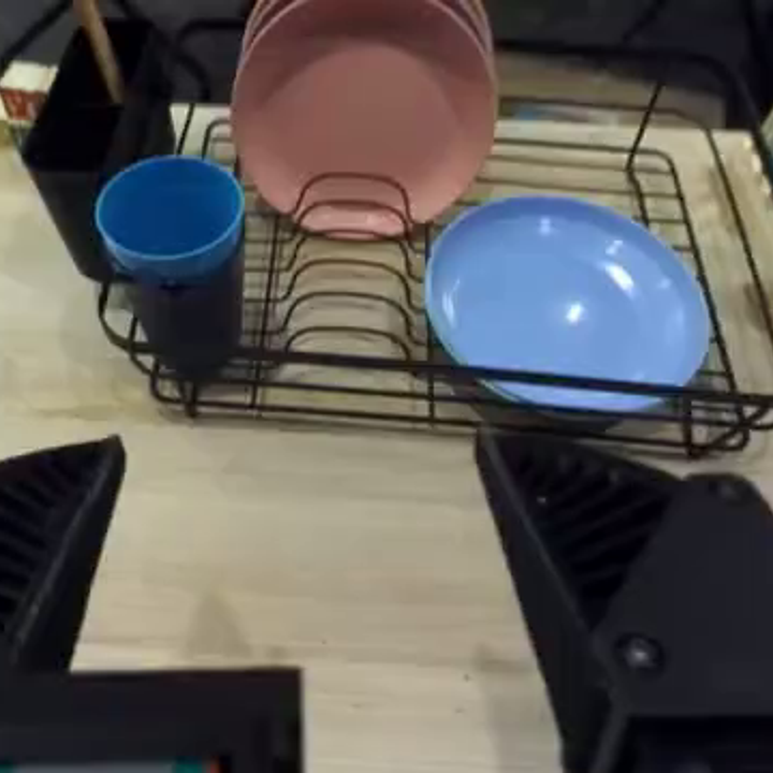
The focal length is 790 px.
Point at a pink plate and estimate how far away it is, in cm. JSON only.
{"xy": [361, 95], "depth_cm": 53.0}
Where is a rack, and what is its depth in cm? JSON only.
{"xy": [344, 363], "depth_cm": 41.1}
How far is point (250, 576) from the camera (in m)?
0.441
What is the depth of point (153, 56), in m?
0.505
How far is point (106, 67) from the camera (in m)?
0.510
